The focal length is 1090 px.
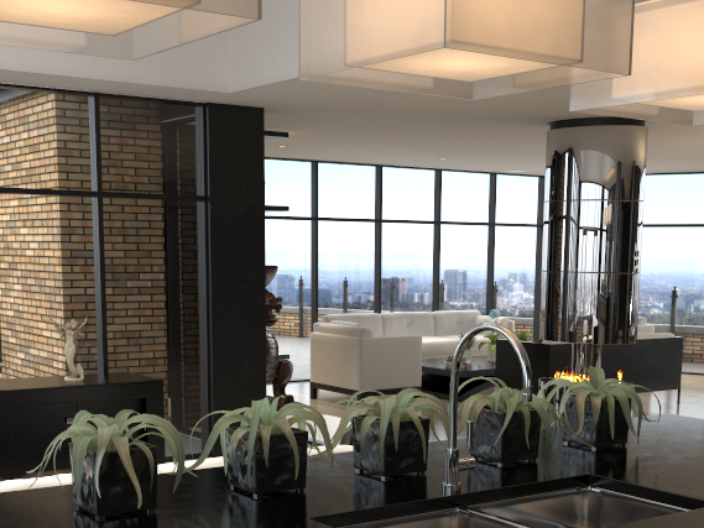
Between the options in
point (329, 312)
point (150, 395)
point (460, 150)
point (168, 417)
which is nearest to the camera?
point (150, 395)

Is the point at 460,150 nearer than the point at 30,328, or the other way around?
the point at 30,328

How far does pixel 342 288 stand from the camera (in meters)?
14.2

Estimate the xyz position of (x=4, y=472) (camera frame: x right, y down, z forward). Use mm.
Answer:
(-2280, 1362, 7093)

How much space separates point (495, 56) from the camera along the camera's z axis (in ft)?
8.22

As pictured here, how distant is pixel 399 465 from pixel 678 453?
36.3 inches

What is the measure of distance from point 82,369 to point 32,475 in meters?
1.93

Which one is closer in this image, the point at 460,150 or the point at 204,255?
the point at 204,255

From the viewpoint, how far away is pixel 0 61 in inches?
282

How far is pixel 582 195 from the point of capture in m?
9.22

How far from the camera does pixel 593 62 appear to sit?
248cm

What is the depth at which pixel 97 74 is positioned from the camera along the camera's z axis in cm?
753

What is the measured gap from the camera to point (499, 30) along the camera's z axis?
7.62 feet

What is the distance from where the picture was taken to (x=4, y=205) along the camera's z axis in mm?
7823

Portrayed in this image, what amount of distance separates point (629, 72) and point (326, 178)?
38.0ft

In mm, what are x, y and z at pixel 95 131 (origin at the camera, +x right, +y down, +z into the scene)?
(-1831, -925, 8144)

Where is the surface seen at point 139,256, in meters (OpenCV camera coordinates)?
(-1.60, -0.04, 8.39)

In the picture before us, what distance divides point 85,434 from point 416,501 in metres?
0.77

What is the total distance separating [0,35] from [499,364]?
951cm

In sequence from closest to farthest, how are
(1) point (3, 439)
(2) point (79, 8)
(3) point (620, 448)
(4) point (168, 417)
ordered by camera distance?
(2) point (79, 8) < (3) point (620, 448) < (1) point (3, 439) < (4) point (168, 417)

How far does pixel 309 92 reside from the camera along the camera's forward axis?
7.98 metres

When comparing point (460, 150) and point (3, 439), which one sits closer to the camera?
point (3, 439)

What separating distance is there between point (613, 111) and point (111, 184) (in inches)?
220
